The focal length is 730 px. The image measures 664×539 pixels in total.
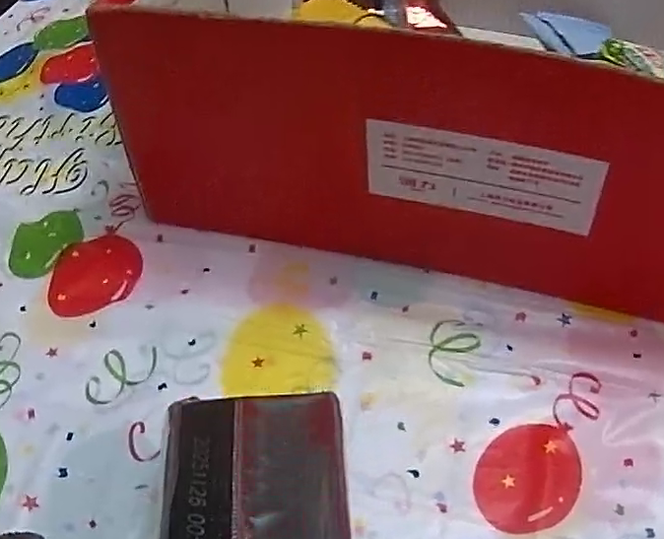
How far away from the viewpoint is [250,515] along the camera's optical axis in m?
0.143

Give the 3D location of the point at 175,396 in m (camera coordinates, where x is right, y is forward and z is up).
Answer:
(-0.056, 0.258, -0.045)

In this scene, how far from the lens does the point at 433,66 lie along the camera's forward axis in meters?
0.217

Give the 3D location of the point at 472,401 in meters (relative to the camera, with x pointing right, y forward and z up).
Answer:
(0.049, 0.250, -0.045)

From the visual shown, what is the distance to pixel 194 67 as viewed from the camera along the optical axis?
0.245 m

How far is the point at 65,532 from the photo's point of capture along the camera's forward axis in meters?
0.222

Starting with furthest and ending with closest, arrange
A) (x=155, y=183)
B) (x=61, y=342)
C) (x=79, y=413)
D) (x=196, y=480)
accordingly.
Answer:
(x=155, y=183) > (x=61, y=342) > (x=79, y=413) > (x=196, y=480)

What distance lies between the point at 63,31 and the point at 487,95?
1.141 ft

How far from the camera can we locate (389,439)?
24.2 centimetres

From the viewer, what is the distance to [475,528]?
8.63 inches

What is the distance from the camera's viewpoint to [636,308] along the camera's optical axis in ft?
0.882

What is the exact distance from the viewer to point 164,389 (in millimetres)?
260

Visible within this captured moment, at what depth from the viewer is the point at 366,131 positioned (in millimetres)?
246

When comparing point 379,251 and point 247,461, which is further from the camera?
point 379,251

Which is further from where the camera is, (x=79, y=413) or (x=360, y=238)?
(x=360, y=238)

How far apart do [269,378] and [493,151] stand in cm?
11.2

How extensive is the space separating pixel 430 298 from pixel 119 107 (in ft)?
0.458

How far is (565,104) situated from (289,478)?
139 millimetres

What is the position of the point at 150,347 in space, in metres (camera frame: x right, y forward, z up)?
(-0.069, 0.273, -0.029)

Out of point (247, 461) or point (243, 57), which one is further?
point (243, 57)

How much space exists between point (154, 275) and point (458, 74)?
15.0cm

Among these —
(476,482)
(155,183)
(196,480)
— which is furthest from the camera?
(155,183)

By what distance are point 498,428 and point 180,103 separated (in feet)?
0.525
